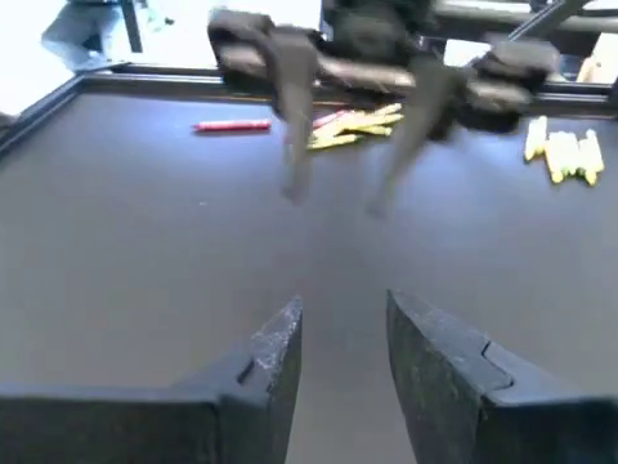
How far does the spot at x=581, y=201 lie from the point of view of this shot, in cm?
~39.2 centimetres

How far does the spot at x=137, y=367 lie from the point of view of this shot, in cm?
~24.2 centimetres

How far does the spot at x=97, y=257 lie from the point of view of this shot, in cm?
~31.2 centimetres

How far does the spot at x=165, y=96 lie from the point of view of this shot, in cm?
~54.3 centimetres

